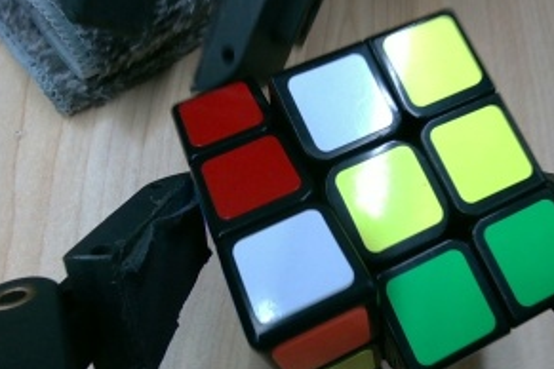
How wide must the gripper open to fit around the colour cube?
Something like 2.0 inches.
Camera-to-colour cube range?
2.4 inches from the camera.
Work out how far the grey cloth is from the camera's viewpoint.
About 5.0 inches.
